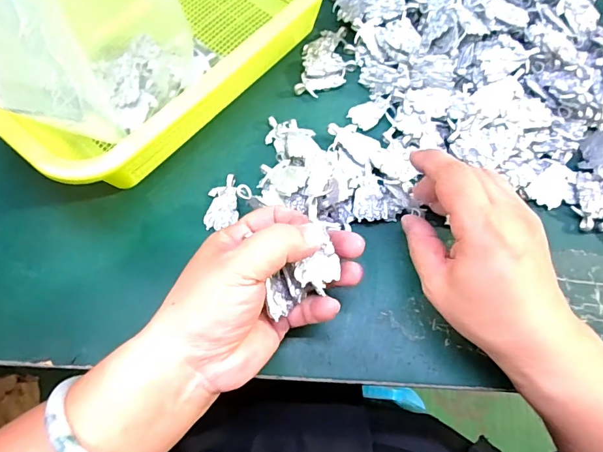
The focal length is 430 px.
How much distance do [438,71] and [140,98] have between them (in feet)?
0.749

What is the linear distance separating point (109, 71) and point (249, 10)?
0.136 meters

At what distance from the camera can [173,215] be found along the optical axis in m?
0.313

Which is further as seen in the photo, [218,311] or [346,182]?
[346,182]

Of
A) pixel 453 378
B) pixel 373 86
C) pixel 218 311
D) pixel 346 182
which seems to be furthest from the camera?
pixel 373 86

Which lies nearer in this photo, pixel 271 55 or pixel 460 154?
pixel 460 154

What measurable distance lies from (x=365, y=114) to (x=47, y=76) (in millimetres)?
219

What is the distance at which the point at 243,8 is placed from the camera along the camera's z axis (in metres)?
0.388

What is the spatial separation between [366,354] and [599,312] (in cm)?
15.6

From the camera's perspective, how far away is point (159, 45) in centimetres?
35.2

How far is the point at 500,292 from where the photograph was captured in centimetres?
21.7

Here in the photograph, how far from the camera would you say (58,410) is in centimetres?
20.7

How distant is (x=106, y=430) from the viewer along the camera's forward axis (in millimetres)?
202

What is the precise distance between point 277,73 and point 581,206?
254 mm

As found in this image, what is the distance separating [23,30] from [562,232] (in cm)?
34.9

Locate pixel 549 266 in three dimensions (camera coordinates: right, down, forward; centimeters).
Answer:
(13.8, 2.3, 23.8)

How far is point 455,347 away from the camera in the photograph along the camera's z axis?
276 millimetres

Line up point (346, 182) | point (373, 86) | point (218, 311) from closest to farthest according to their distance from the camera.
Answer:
point (218, 311) < point (346, 182) < point (373, 86)

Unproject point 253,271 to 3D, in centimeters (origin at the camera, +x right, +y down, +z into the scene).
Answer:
(-2.3, 2.2, 20.8)

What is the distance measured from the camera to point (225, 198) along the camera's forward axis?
31.1 cm

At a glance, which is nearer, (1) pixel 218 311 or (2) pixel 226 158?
(1) pixel 218 311

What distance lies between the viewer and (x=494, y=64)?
0.326 m

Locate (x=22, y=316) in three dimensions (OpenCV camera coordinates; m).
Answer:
(-0.184, 0.059, 0.283)
